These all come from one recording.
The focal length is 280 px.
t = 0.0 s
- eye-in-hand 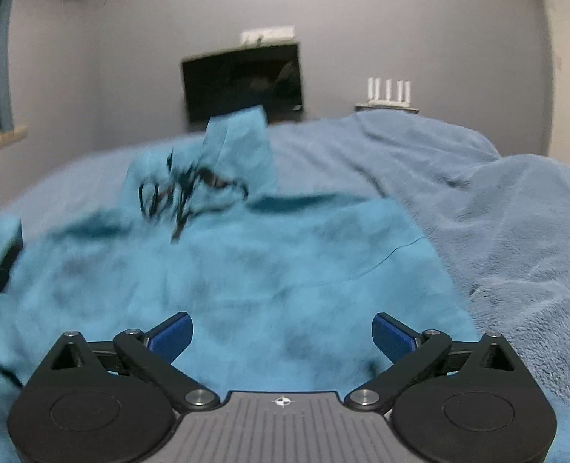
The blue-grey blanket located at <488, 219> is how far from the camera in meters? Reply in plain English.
About 0.29 meters from the camera.

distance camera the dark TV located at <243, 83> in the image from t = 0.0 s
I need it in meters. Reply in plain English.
It's 1.58 meters away.

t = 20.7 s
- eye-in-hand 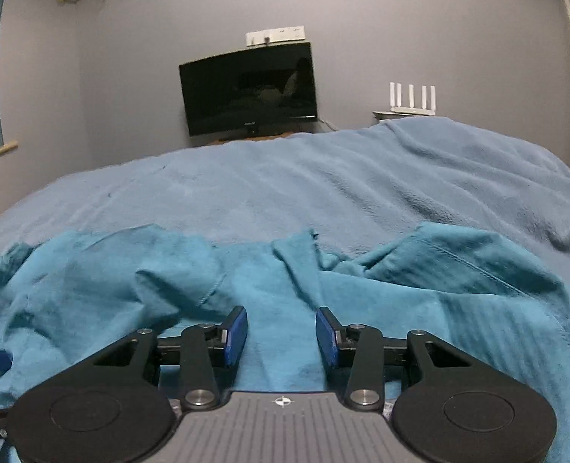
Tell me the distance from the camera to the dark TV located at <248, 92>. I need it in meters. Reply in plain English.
I'd say 1.42 meters.

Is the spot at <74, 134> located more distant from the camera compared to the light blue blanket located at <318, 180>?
Yes.

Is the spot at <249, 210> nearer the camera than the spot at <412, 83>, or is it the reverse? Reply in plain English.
The nearer one is the spot at <249, 210>.

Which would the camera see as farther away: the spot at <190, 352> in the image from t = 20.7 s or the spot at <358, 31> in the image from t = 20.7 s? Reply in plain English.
The spot at <358, 31> in the image from t = 20.7 s, by depth.

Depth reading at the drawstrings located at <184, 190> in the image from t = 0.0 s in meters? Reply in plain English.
Maybe 0.44 meters.

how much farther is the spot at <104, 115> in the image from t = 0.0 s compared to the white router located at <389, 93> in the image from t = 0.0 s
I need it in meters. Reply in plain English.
Just about 0.28 meters.

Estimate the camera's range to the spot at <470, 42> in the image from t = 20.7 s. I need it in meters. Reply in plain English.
Its depth is about 1.13 meters.

